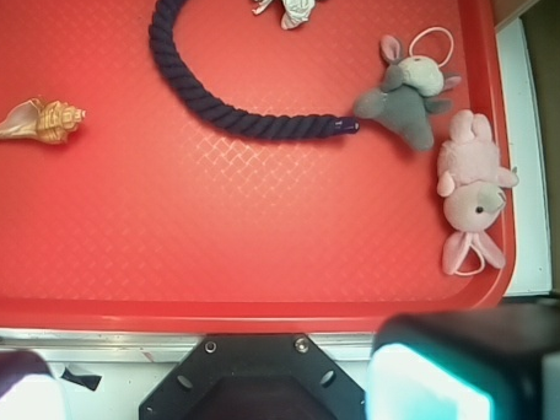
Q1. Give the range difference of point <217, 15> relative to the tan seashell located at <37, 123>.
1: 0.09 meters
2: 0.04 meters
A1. 2: 0.04 meters

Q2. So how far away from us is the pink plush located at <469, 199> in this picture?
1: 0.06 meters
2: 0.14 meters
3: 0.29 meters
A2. 3: 0.29 meters

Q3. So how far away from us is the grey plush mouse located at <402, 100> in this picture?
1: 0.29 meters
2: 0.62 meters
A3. 1: 0.29 meters

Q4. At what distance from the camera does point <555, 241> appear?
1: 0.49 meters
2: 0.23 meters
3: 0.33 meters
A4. 3: 0.33 meters

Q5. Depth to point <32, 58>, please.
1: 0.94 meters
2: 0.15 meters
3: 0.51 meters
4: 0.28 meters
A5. 4: 0.28 meters

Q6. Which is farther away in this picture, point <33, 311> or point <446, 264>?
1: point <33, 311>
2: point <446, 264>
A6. 2: point <446, 264>

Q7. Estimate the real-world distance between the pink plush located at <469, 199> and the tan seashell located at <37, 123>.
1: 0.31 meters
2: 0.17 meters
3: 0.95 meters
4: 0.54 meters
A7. 1: 0.31 meters

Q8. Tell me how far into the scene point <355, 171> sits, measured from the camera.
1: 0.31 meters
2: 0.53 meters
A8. 1: 0.31 meters

